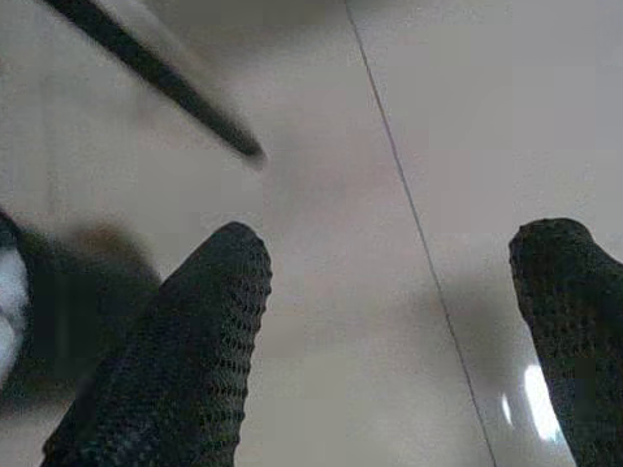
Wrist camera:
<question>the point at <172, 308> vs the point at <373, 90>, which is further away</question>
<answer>The point at <373, 90></answer>
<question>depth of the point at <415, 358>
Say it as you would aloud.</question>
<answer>Fifty-nine centimetres</answer>
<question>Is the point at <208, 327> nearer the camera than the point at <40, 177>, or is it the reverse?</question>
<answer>The point at <208, 327></answer>
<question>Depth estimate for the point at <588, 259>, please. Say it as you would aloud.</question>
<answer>Eight centimetres</answer>
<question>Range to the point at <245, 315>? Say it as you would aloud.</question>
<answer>Nine centimetres</answer>
